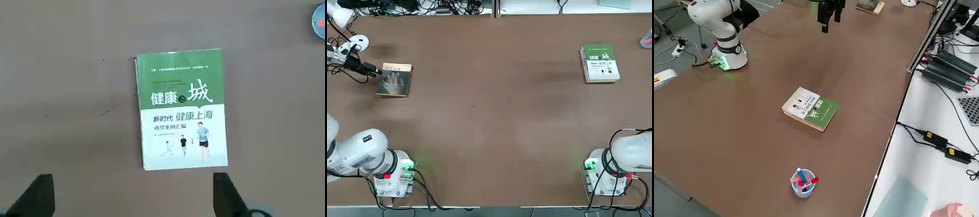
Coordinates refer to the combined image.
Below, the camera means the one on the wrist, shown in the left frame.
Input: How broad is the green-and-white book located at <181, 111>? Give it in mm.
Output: 175 millimetres wide.
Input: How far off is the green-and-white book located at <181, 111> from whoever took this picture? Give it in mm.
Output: Its depth is about 555 millimetres.
